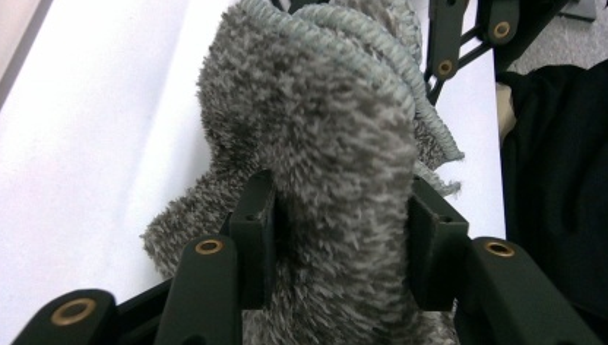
Prompt: In this picture, how far from the camera is the towel at column 317, row 107?
[A] 112 millimetres
[B] 79 millimetres
Response: [B]

Prompt: Distance of the black sleeve at column 559, row 180 from the lens?
[A] 94 millimetres
[B] 256 millimetres
[C] 155 millimetres
Response: [B]

Prompt: Estimate, in the real 3D scene, the distance from the black sleeve at column 559, row 180 to the spot at pixel column 199, row 247.
[A] 298 millimetres
[B] 104 millimetres
[C] 176 millimetres
[D] 503 millimetres
Response: [A]

Prompt: What distance is there between the towel at column 317, row 107 and the spot at pixel column 104, row 195?
[A] 154 millimetres
[B] 224 millimetres
Response: [A]

Prompt: Checking: how far is the spot at pixel column 104, row 195 from my camera right now?
[A] 82 millimetres
[B] 120 millimetres
[C] 260 millimetres
[D] 177 millimetres
Response: [D]

Prompt: Please tell me the depth of the spot at pixel column 502, row 86 as seen from the camera.
[A] 539 millimetres
[B] 340 millimetres
Response: [B]

Prompt: The spot at pixel column 38, row 24 and the spot at pixel column 214, row 111: which is further from the camera?
[A] the spot at pixel column 38, row 24
[B] the spot at pixel column 214, row 111
Response: [A]

Prompt: Which one is more distant from the lens: the spot at pixel column 199, row 247 or the spot at pixel column 575, row 174?
[A] the spot at pixel column 575, row 174
[B] the spot at pixel column 199, row 247
Response: [A]

